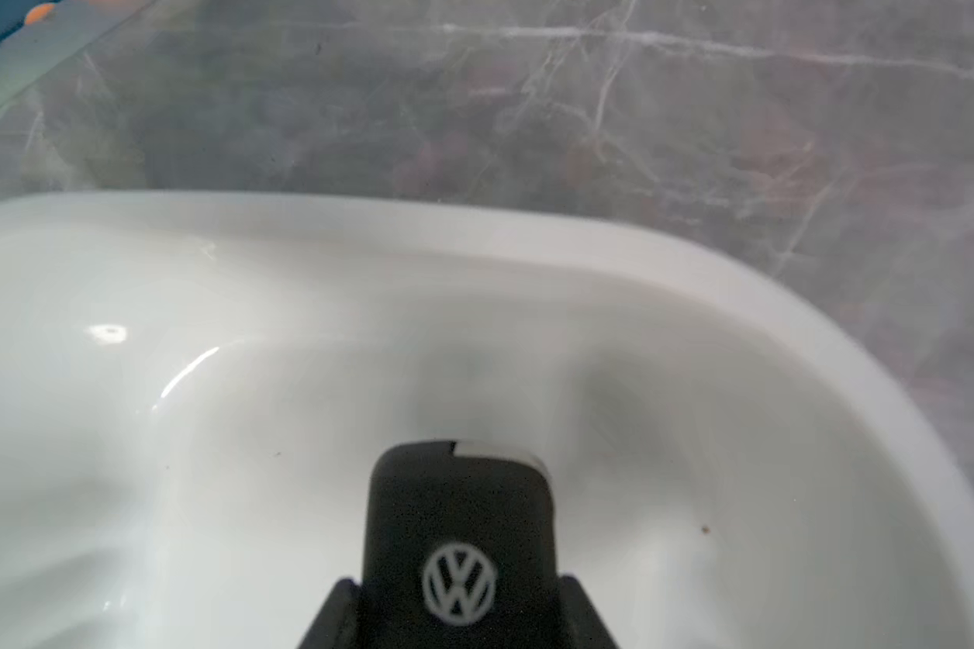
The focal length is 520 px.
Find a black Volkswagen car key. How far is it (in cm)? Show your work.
Position in the image: (458, 564)
Endpoints: (360, 614), (555, 615)
Size in the image = sqrt((555 - 360)^2 + (615 - 614)^2) = 195 px
True size ≈ 2.9 cm
Depth = focal length * true size / size in the image = 520 * 2.9 / 195 = 7.7 cm
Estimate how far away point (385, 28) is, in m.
0.142
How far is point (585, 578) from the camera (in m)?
0.122
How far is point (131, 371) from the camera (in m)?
0.125
